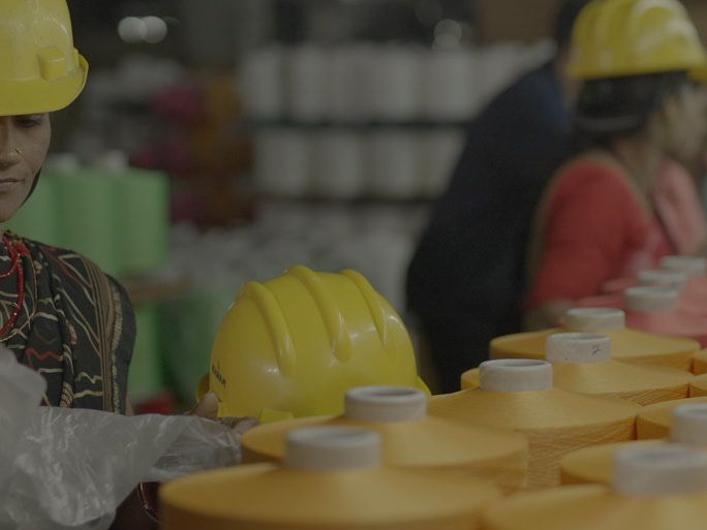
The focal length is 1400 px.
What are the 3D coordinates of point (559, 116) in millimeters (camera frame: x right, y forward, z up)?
(625, 4230, 452)

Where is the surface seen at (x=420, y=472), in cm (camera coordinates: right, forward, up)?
(6, 121, -18)

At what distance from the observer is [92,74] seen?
40.1 ft

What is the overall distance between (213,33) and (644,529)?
11.8 meters

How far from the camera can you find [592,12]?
405 centimetres

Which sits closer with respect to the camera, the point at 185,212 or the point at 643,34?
the point at 643,34

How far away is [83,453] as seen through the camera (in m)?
1.57

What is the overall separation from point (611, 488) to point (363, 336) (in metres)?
0.75

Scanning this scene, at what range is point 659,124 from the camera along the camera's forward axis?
391 centimetres

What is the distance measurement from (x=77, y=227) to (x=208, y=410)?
3.20 m

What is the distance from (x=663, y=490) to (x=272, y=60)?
6794 millimetres

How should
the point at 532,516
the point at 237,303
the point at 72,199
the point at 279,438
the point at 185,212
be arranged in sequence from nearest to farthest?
the point at 532,516, the point at 279,438, the point at 237,303, the point at 72,199, the point at 185,212

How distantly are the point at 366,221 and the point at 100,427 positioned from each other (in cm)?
618

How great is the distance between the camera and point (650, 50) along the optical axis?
3.92m

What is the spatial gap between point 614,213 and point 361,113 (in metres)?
3.98

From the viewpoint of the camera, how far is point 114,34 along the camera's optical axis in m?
16.5

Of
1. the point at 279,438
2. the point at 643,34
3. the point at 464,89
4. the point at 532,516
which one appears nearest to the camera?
the point at 532,516

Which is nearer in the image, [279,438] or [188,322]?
[279,438]

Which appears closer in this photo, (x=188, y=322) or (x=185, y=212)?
(x=188, y=322)

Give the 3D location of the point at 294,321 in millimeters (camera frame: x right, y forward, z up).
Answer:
(-76, 1812, -73)

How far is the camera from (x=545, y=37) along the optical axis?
829cm

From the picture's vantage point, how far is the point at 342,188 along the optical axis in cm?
763

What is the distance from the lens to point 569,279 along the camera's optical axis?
11.5 ft
